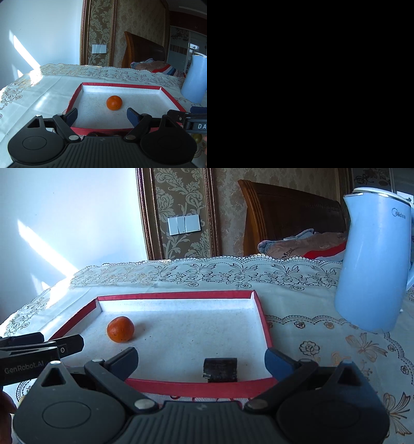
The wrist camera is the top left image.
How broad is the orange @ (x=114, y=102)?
approximately 4 cm
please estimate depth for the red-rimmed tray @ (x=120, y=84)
approximately 34 cm
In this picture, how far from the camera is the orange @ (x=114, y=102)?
approximately 24 cm
